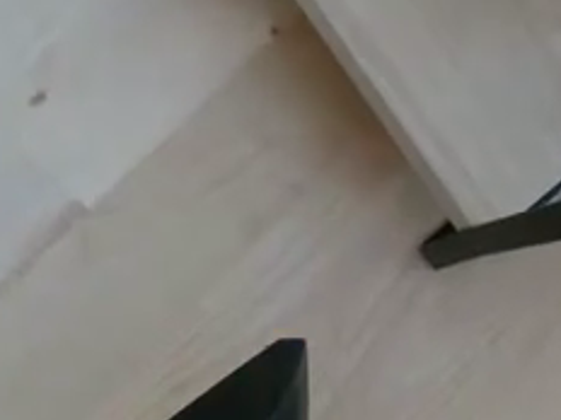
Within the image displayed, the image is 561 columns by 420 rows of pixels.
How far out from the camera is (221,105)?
28.9 cm

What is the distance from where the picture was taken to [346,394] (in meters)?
0.284

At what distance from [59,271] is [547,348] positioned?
0.186m

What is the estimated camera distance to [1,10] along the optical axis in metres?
0.278

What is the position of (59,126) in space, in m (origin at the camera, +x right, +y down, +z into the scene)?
(-0.073, -0.028, 0.276)

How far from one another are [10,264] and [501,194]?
16.7 centimetres

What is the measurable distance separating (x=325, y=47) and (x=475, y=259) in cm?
9.9

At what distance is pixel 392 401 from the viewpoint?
0.943ft

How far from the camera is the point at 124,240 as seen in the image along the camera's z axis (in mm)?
276

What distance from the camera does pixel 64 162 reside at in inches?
10.83

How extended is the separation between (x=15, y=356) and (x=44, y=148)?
2.70 inches

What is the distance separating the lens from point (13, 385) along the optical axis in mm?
262

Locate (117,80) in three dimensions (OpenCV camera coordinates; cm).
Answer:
(-5.5, -4.5, 28.3)

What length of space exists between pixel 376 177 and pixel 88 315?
114mm

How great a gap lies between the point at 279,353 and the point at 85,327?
0.594 feet

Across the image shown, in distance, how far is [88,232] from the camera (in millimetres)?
274

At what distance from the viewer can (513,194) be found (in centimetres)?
27.4

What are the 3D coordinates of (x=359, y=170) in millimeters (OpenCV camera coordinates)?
(30, -15, 297)
